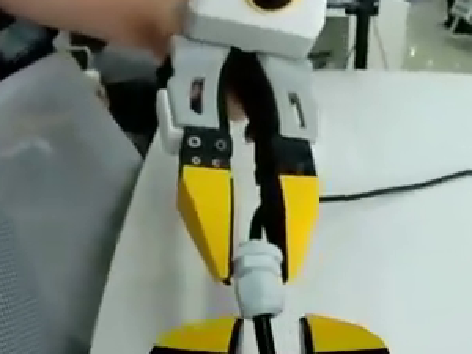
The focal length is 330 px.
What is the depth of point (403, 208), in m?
0.305
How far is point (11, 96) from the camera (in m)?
0.244
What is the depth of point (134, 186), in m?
0.366
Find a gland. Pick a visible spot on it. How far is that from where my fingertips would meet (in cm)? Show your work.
Where the fingertips would meet: pixel (266, 308), depth: about 12.5 cm
Gland: pixel (257, 277), depth: about 12.1 cm
Forward = object depth - fingertip depth = 12.1 - 12.5 = -0.4 cm
Right of the fingertips: about -0.4 cm
Down from the fingertips: about -1.6 cm
Straight-line distance = sqrt(forward^2 + right^2 + down^2) = sqrt((-0.4)^2 + (-0.4)^2 + (-1.6)^2) = 1.7 cm
